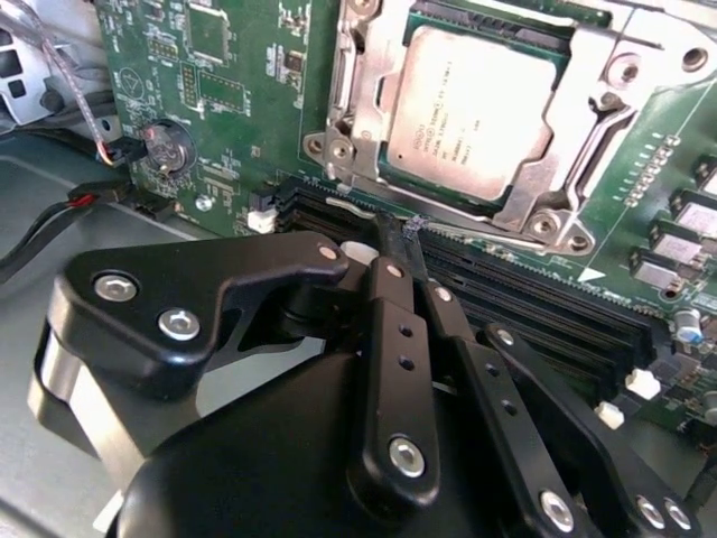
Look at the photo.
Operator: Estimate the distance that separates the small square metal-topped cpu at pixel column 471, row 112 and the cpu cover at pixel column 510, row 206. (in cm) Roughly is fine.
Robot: around 3 cm
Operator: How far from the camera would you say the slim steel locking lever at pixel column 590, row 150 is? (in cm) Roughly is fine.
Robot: around 12 cm
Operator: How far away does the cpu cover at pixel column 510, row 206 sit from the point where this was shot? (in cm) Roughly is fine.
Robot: around 13 cm
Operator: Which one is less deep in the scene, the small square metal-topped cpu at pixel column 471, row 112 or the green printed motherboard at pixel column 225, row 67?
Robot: the small square metal-topped cpu
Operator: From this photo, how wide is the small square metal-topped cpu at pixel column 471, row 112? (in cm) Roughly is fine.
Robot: around 4 cm
